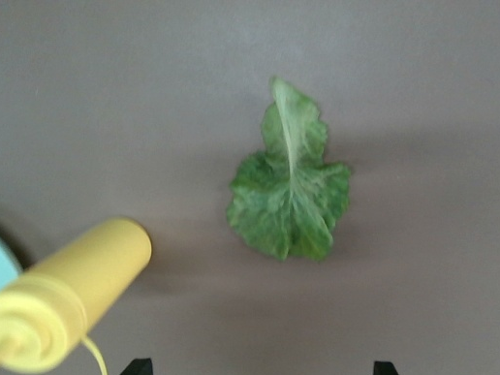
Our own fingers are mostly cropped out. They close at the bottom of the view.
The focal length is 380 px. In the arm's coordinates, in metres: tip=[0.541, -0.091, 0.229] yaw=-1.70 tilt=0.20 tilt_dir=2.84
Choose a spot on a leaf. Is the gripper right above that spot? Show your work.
Leaf: at (287, 205)
Going straight down, the gripper lands at: (285, 224)
Error right in the picture ≈ 0.001 m
Error up in the picture ≈ 0.020 m
Picture right, in the arm's axes = (cos(yaw), sin(yaw)) = (cos(-1.70), sin(-1.70)) = (-0.129, -0.992)
Picture up, in the arm's axes = (-sin(yaw), cos(yaw)) = (0.992, -0.129)
Move = error right · picture right + error up · picture up = 0.001 · (-0.129, -0.992) + 0.020 · (0.992, -0.129) = (0.020, -0.004) m
New position = tip + move = (0.541, -0.091) + (0.020, -0.004) = (0.561, -0.095) m
Length of the move = √(0.020² + (-0.004)²) = 0.02040 m
Lined up (within 0.02 m)? 0.02040 ≥ 0.02, so no
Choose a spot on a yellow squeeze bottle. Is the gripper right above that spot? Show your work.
Yellow squeeze bottle: at (33, 322)
Going straight down, the gripper lands at: (285, 224)
Error right in the picture ≈ -0.155 m
Error up in the picture ≈ -0.018 m
Picture right, in the arm's axes = (cos(yaw), sin(yaw)) = (cos(-1.70), sin(-1.70)) = (-0.129, -0.992)
Picture up, in the arm's axes = (-sin(yaw), cos(yaw)) = (0.992, -0.129)
Move = error right · picture right + error up · picture up = -0.155 · (-0.129, -0.992) + (-0.018) · (0.992, -0.129) = (0.002, 0.156) m
New position = tip + move = (0.541, -0.091) + (0.002, 0.156) = (0.543, 0.065) m
Length of the move = √(0.002² + 0.156²) = 0.156 m
Lined up (within 0.02 m)? 0.156 ≥ 0.02, so no
